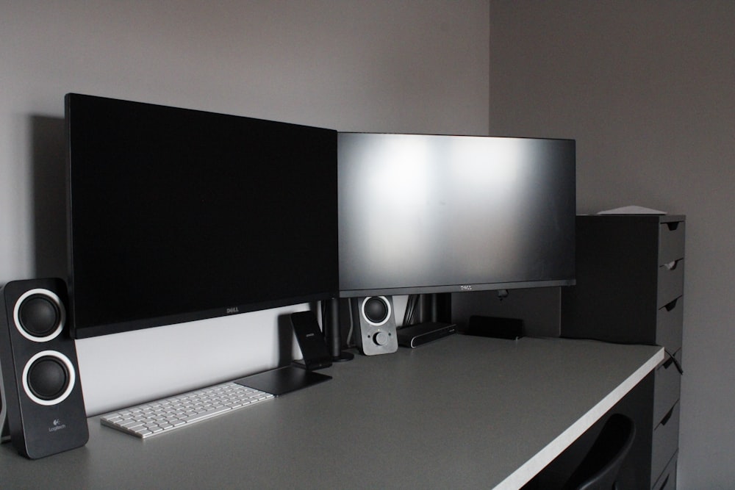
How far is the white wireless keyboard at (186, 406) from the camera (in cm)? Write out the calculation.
Opposite edges: (114, 429), (257, 390)
Actual size: about 27.4 cm
Size in pixels = sqrt((257 - 114)^2 + (429 - 390)^2) = 148 px
Focal length: about 600 px
Distance = focal length * actual size / size in pixels = 600 * 27.4 / 148 = 111.1 cm
